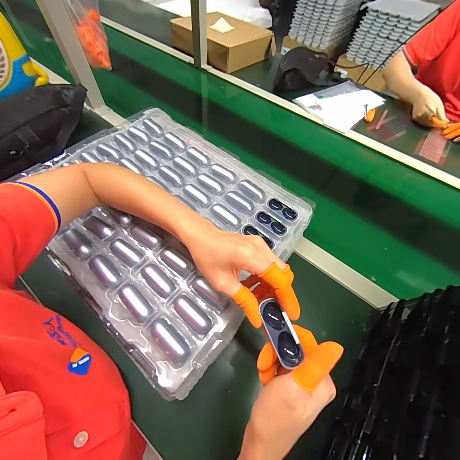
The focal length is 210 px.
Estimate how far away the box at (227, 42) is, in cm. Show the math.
Edges: (170, 23), (266, 57)
Actual size ≈ 41.7 cm
Size in pixels = √((266 - 170)² + (57 - 23)²) = 102 px
Distance from the camera = focal length · actual size / size in pixels = 210 · 41.7 / 102 = 85.9 cm
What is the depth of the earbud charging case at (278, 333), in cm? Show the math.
Edges: (265, 299), (295, 367)
Actual size ≈ 7.0 cm
Size in pixels = √((295 - 265)² + (367 - 299)²) = 74 px
Distance from the camera = focal length · actual size / size in pixels = 210 · 7.0 / 74 = 19.9 cm
